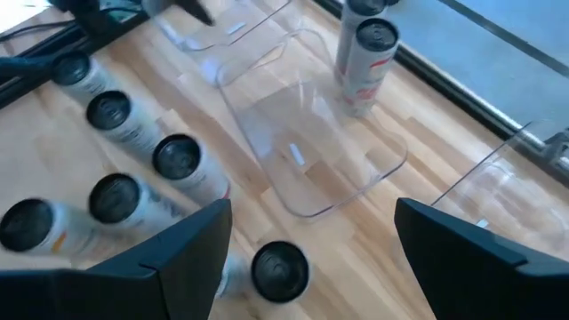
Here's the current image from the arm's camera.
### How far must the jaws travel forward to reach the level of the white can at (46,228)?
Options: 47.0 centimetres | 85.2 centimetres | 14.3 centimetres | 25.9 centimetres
14.3 centimetres

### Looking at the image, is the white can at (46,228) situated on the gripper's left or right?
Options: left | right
left

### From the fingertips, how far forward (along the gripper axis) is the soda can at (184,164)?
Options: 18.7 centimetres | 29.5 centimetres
18.7 centimetres

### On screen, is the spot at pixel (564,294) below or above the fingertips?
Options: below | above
below

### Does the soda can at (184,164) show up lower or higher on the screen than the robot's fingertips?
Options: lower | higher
higher

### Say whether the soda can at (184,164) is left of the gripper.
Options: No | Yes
Yes

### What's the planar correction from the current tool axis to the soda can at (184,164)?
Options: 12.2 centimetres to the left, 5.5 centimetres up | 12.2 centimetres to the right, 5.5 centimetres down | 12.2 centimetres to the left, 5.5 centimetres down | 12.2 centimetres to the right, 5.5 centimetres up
12.2 centimetres to the left, 5.5 centimetres down

